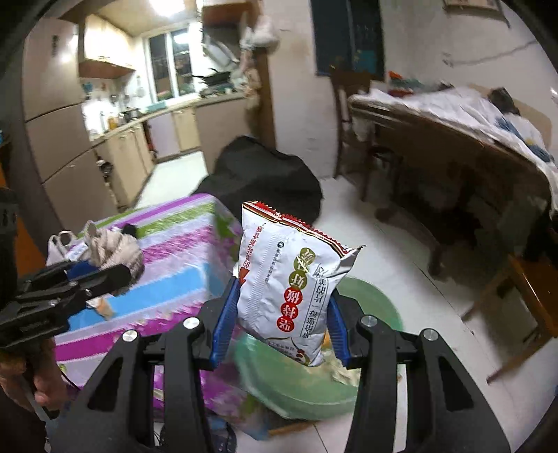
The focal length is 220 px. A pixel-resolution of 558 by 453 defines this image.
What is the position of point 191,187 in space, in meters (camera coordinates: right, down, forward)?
(-0.870, -0.417, 1.929)

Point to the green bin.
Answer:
(296, 380)

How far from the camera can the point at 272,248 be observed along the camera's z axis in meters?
0.105

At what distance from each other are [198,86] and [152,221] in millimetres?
3363

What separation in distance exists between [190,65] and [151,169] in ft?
6.189

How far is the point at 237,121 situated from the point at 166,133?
5.742 ft

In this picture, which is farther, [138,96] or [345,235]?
[138,96]

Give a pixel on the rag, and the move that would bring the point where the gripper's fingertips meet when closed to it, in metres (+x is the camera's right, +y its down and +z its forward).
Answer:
[119, 250], offset (-0.125, -0.021, 0.000)

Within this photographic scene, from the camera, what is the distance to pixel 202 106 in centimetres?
139.8

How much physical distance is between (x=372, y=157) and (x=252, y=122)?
39.47 inches

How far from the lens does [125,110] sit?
7.160 feet

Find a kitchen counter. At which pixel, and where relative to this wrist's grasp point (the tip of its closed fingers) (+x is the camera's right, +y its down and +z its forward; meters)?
(139, 138), offset (-1.740, -1.165, 1.891)

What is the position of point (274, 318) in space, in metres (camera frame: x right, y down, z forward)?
(-0.003, 0.043, 0.098)

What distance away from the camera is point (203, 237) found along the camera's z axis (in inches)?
18.18

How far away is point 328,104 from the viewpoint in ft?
4.752

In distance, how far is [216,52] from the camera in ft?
6.136

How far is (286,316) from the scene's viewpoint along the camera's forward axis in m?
0.095

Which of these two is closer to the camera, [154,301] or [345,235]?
[154,301]

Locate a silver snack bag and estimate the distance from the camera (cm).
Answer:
(292, 282), 9.6 cm

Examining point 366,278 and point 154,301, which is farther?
point 366,278

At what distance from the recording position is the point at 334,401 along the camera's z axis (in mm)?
203
